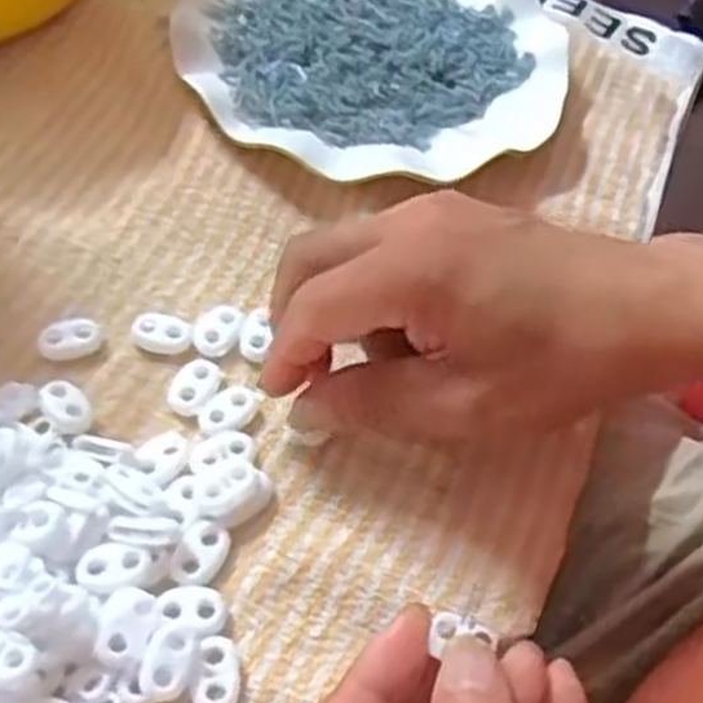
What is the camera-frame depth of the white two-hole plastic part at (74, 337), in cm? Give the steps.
Edge pixels: (37, 348), (102, 332)
Physical size parallel to the image plane ≈ 2.5 cm
Apparent size = √((102 - 37)² + (348 - 332)²) = 67 px
Focal length ≈ 990 px
Depth = focal length × physical size / apparent size = 990 × 2.5 / 67 = 36.9 cm
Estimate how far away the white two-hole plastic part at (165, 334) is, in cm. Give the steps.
Edge pixels: (130, 334), (192, 334)
Physical size parallel to the image plane ≈ 2.3 cm
Apparent size = 192 - 130 = 62 px
Depth = focal length × physical size / apparent size = 990 × 2.3 / 62 = 36.7 cm
